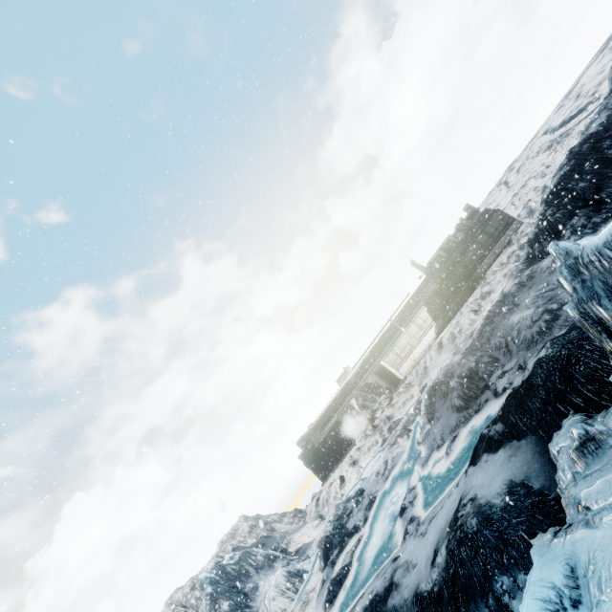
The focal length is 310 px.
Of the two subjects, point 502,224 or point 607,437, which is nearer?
point 607,437

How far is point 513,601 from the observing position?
5387 millimetres

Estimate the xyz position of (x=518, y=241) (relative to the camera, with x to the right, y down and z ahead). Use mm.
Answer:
(17665, -5359, 25406)

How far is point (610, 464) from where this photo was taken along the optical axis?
15.4ft

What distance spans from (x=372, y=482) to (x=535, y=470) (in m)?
14.6

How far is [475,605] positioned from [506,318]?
37.6ft

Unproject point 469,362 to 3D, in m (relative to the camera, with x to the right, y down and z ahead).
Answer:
(7.58, 2.65, 14.23)

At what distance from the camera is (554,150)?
35.7 m

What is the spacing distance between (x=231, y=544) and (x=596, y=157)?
3846 centimetres

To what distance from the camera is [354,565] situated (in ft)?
44.3

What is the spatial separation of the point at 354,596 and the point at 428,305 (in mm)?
23803

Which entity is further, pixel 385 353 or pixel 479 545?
pixel 385 353

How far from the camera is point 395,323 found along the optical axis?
32.0 meters

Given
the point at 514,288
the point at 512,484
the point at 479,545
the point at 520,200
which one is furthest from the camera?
the point at 520,200

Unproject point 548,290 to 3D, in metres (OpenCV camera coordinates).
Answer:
(10.42, -0.68, 13.15)

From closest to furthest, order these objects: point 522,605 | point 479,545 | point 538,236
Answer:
point 522,605, point 479,545, point 538,236

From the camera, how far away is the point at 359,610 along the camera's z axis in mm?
9578

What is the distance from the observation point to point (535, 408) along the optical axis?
777 centimetres

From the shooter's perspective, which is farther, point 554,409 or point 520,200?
point 520,200

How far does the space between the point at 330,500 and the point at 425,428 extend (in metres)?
14.4

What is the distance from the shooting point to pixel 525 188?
119 ft

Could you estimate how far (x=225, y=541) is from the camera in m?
27.9

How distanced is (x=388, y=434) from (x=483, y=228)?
20.9m
